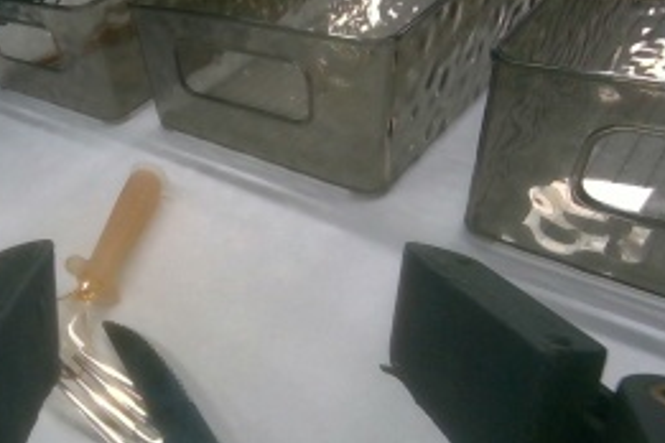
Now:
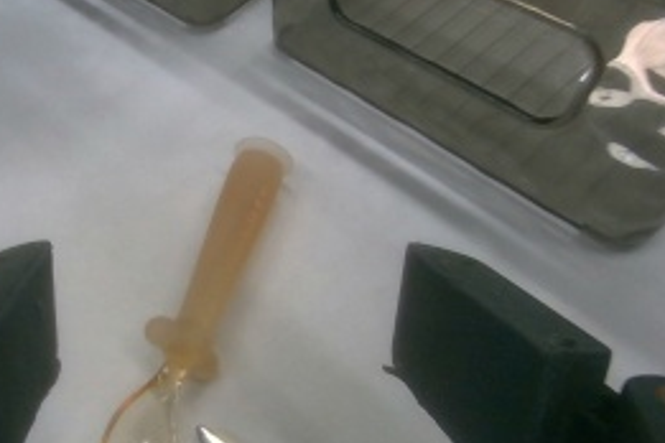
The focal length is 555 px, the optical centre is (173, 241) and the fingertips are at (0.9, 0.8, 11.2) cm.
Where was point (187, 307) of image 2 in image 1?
[95, 254]
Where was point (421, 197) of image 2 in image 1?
[254, 189]
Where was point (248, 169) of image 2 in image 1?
[135, 181]
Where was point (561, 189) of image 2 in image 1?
[326, 166]
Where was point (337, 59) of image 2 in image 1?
[198, 122]
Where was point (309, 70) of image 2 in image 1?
[184, 134]
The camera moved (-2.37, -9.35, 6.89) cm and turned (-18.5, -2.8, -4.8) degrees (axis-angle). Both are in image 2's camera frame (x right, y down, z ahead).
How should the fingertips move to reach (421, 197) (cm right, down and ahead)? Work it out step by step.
Same point in image 1: (254, 189)
Lens distortion: small
Without the rotation = (254, 189) rotated by (18.5, 2.8, 4.8) degrees = (303, 4)
Parallax in y = 4 - 197 = -193 px
Pixels from centre = 4 - 241 = -237 px
Depth = (focal length × move down - pixels from centre × move ahead) / parallax = (555 × (-9.35) - (-237) × 6.89) / (-193) = (-5189.25 - (-1632.93)) / (-193) = -3556.32 / (-193) = 18.4 cm
Right of the camera = (x - centre x) × depth / focal length = (421 - 173) × 18.4 / 555 = 8.2 cm
Down from the camera = (y - centre y) × depth / focal length = (197 - 241) × 18.4 / 555 = -1.5 cm
Offset = (right, down, depth) - fingertips = (8.2, -1.5, 18.4) - (0.9, 0.8, 11.2) = (7.3, -2.3, 7.2) cm
If I closed now, would that point be between the fingertips? no
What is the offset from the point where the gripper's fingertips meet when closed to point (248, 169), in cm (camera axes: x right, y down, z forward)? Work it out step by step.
Same point in image 1: (135, 181)
Lens distortion: small
Without the rotation = (135, 181) rotated by (18.5, 2.8, 4.8) degrees = (174, -16)
Parallax in y = -16 - 169 = -185 px
Pixels from centre = -16 - 241 = -257 px
Depth = (focal length × move down - pixels from centre × move ahead) / parallax = (555 × (-9.35) - (-257) × 6.89) / (-185) = (-5189.25 - (-1770.73)) / (-185) = -3418.52 / (-185) = 18.5 cm
Right of the camera = (x - centre x) × depth / focal length = (248 - 173) × 18.5 / 555 = 2.5 cm
Down from the camera = (y - centre y) × depth / focal length = (169 - 241) × 18.5 / 555 = -2.4 cm
Offset = (right, down, depth) - fingertips = (2.5, -2.4, 18.5) - (0.9, 0.8, 11.2) = (1.6, -3.2, 7.3) cm
If I closed now, would that point be between the fingertips? no
